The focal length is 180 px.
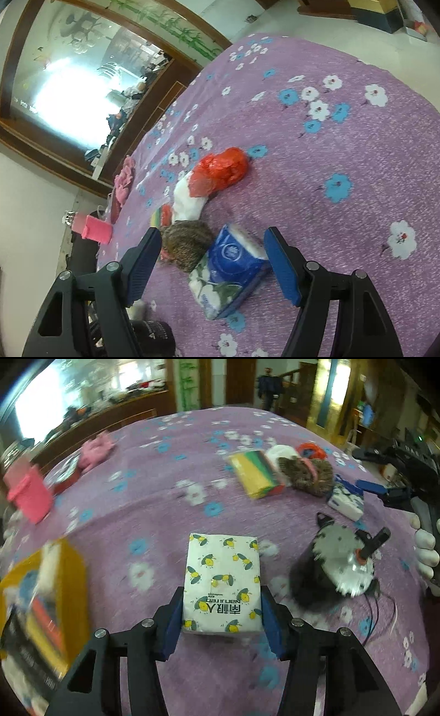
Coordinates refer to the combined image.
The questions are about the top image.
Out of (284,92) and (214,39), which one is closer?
(284,92)

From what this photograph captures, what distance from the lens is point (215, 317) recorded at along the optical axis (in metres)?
0.116

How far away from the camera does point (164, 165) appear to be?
354mm

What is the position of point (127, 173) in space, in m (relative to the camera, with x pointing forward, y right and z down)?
(0.554, -0.311, -0.018)

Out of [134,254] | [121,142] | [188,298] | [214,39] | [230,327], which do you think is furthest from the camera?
[121,142]

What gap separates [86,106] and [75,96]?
160 mm

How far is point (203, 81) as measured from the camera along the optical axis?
1.470ft

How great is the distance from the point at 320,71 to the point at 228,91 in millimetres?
188

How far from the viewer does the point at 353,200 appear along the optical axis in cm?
9.7

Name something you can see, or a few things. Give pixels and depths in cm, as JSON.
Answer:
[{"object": "red plastic bag", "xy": [221, 172], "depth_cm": 17.4}, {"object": "brown furry toy", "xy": [186, 242], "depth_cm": 15.4}]

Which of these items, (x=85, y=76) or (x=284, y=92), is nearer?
(x=284, y=92)

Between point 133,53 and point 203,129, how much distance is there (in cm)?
111.7

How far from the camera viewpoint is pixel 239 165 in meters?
0.177

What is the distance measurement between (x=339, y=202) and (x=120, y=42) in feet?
4.559

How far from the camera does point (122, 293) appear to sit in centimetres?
5.8

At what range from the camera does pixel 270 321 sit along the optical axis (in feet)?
0.332

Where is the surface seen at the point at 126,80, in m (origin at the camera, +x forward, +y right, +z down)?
(1.024, -0.657, -0.703)

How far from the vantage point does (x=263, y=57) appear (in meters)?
0.277
